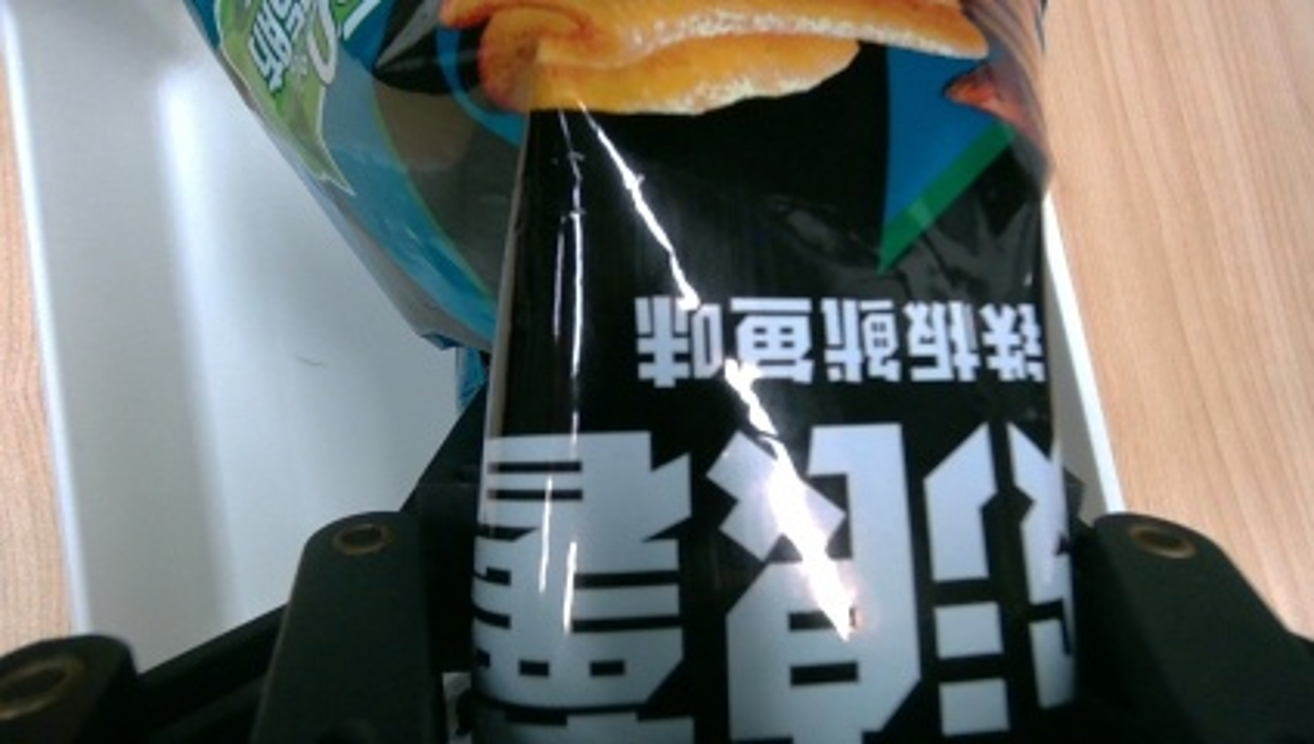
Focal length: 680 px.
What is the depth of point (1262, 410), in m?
0.26
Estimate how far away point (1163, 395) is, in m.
0.25
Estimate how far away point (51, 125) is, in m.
0.14
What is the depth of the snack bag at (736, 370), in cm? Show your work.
Real size ≈ 5.2 cm
Edge pixels: (489, 382), (1047, 356)
Size in the image = √((1047 − 489)² + (382 − 356)²) = 559 px
Distance = focal length × real size / size in the image = 680 × 5.2 / 559 = 6.3 cm
